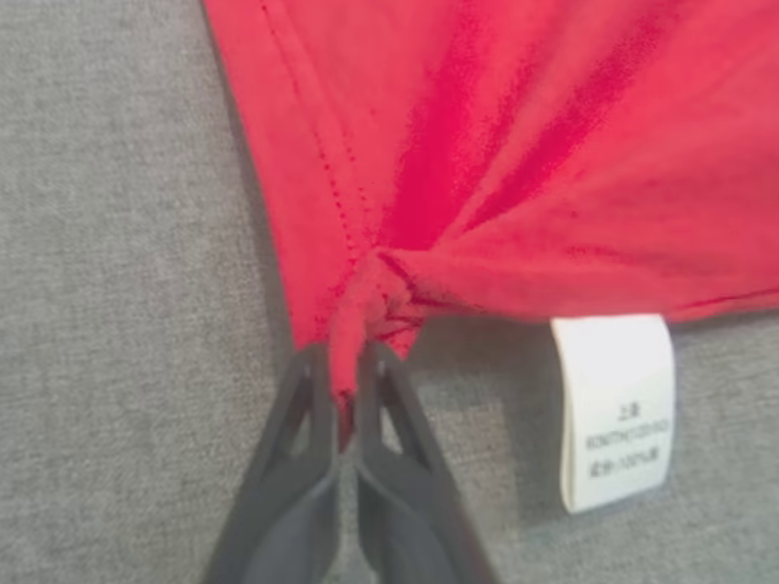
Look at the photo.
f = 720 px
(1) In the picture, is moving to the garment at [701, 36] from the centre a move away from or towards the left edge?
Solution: Away from.
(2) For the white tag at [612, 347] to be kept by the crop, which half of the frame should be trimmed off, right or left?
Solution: Left.
